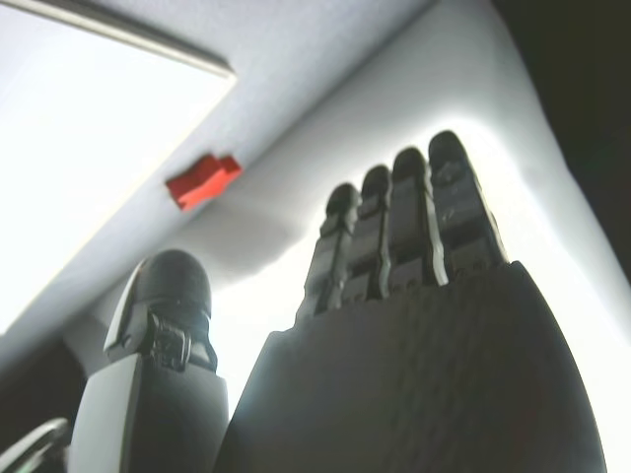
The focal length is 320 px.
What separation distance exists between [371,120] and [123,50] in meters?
0.245

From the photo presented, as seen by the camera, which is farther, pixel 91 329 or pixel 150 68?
pixel 91 329

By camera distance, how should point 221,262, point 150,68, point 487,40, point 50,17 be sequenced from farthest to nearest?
1. point 221,262
2. point 487,40
3. point 150,68
4. point 50,17

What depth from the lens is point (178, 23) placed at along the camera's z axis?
114 mm

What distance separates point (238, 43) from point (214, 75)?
0.018 m

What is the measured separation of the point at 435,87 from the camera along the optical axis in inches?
11.84

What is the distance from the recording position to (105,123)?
12.5 cm

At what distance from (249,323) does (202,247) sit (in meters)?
0.113

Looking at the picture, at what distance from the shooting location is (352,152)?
0.327 meters

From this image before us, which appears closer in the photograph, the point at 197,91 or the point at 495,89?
the point at 197,91

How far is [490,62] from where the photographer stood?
28.8 cm

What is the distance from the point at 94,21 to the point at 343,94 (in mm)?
251

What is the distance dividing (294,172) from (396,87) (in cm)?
12.9

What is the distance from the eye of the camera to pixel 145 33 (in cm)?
10.7

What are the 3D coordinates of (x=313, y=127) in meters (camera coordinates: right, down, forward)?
(-0.024, -0.124, 0.324)

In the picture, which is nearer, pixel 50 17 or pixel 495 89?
pixel 50 17

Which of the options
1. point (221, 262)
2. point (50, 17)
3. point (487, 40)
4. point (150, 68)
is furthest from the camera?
point (221, 262)

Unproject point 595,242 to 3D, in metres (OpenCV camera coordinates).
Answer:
(0.261, -0.009, 0.326)

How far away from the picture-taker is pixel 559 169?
31.0 cm

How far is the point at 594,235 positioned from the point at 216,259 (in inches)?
16.16

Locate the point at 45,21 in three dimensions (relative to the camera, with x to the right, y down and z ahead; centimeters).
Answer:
(-7.2, -5.7, 7.7)

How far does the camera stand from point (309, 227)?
0.359 m

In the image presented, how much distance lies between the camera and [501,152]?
312 mm
